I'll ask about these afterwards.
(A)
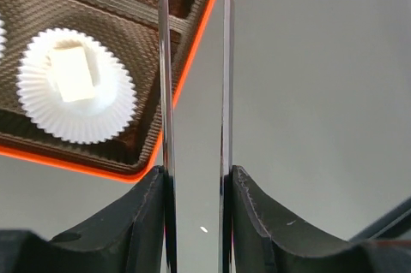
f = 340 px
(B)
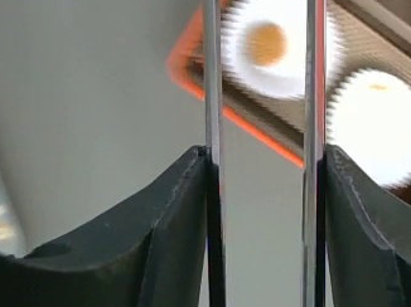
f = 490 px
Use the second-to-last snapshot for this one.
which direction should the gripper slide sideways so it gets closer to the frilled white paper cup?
left
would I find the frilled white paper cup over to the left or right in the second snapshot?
right
